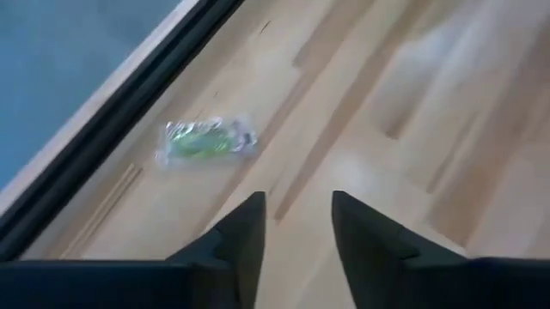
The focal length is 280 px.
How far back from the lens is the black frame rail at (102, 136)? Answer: Close to 8.3 inches.
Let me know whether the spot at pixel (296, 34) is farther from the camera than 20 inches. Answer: No.
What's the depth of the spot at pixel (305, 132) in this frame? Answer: It's 9.2 inches away.
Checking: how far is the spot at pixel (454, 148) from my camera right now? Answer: 9.4 inches.
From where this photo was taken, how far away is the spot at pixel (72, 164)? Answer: It's roughly 8.1 inches from the lens.
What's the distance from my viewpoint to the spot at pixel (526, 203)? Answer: 9.2 inches.
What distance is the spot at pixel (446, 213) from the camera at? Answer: Its depth is about 9.0 inches.
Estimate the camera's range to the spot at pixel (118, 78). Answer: 8.6 inches or so.
